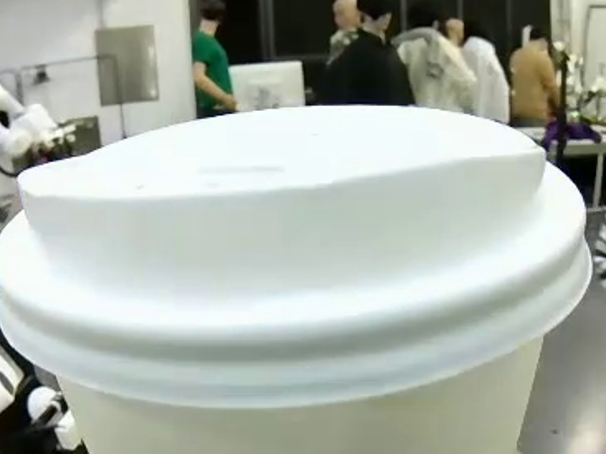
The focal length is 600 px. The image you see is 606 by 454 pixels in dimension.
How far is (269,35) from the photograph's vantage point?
6.051 meters

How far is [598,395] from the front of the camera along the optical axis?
2.382m

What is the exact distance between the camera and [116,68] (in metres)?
5.755

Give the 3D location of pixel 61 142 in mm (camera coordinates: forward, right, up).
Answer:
(2155, -909, 338)

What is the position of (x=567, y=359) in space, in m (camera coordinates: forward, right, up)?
(2.706, 1.303, -0.616)

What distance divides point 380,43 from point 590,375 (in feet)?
6.310

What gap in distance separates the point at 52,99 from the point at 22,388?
5738mm

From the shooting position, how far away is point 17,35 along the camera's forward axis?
533.2 cm

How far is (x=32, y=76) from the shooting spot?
5.474 m

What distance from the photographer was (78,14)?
5527 mm

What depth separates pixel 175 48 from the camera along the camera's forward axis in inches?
234.36

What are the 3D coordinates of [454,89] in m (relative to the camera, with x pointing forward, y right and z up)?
(3.290, 0.857, 0.788)

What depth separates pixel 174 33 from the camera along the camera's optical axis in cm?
591.1

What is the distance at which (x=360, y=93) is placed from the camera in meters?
2.923
